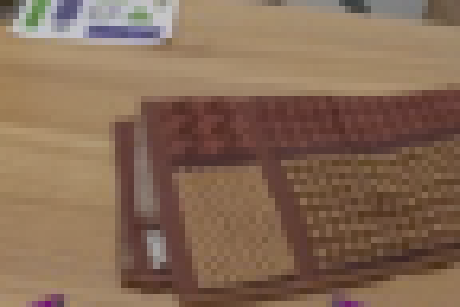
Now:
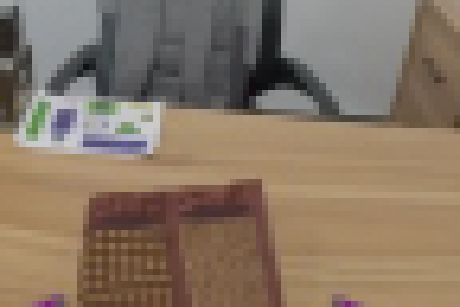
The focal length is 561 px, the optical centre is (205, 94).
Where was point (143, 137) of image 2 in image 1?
[157, 24]
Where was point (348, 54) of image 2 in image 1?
out of view
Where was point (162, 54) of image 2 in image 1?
out of view
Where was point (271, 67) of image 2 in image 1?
out of view
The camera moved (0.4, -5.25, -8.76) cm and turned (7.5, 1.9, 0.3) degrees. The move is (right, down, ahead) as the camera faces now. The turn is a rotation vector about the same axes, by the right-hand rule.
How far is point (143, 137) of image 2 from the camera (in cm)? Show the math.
In image 1: (157, 24)
Lens distortion: small
Corrected for the turn = (157, 24) rotated by (-7.5, -1.9, -0.3) degrees = (138, 98)
Parallax in y = 98 - 137 = -39 px
Pixels from centre = 98 - 94 = 4 px
Depth = (focal length * move down - pixels from centre * move ahead) / parallax = (561 * (-5.25) - 4 * (-8.76)) / (-39) = (-2945.25 - (-35.04)) / (-39) = -2910.21 / (-39) = 74.6 cm
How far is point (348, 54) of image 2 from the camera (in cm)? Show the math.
In image 1: out of view, so can't triangulate
Estimated depth: about 202.8 cm
